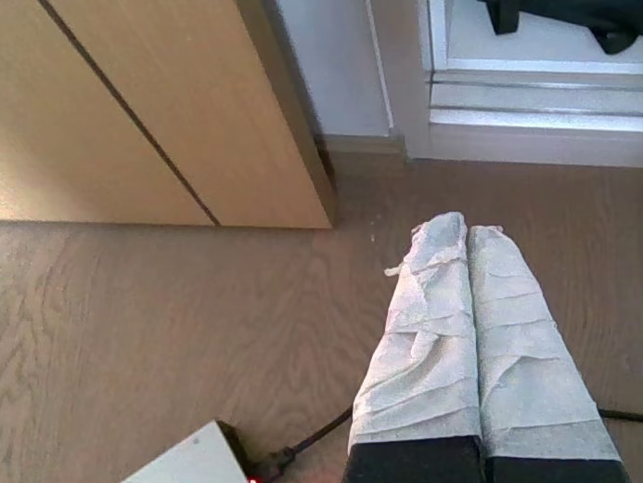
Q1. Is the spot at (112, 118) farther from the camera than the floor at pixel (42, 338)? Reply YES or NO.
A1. NO

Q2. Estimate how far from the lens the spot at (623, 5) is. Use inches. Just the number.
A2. 29.0

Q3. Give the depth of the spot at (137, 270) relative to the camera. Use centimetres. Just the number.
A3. 86.2

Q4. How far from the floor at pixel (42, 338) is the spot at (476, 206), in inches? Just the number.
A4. 23.8

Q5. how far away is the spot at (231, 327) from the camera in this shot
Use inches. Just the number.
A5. 31.4

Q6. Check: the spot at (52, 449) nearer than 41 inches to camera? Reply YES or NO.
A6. YES

